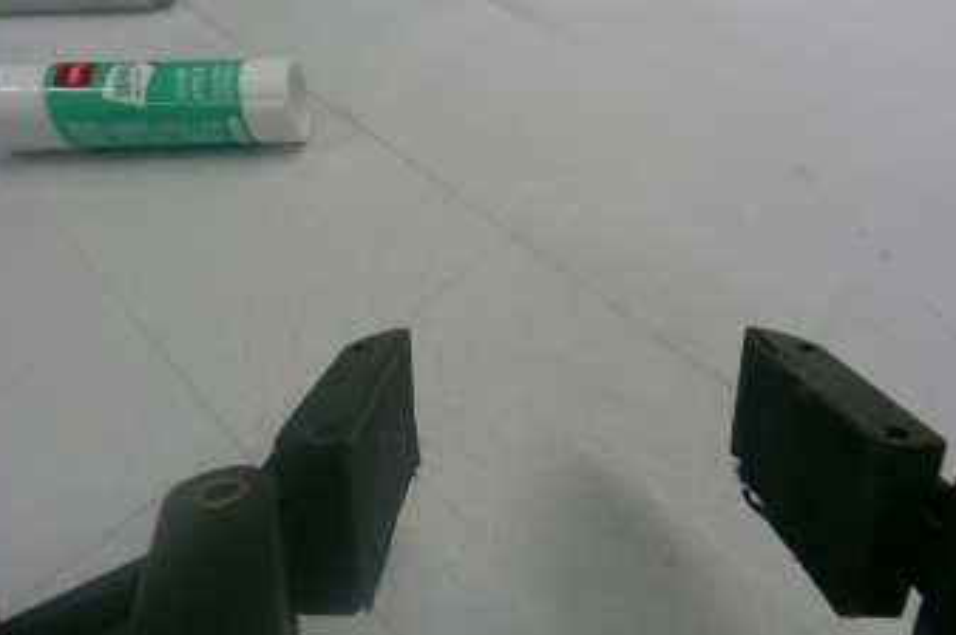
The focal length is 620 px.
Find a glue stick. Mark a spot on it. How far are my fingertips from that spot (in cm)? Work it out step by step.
Where the fingertips would meet: pixel (569, 386), depth ≈ 11.2 cm
Glue stick: pixel (63, 106), depth ≈ 17.9 cm
Forward = object depth - fingertip depth = 17.9 - 11.2 = 6.7 cm
Right of the fingertips ≈ -14.3 cm
Down from the fingertips ≈ -7.7 cm
Total distance = √(forward² + right² + down²) = √(6.7² + (-14.3)² + (-7.7)²) = 17.6 cm
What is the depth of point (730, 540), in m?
0.13
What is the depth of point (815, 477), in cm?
7.9
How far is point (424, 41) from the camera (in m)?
0.24
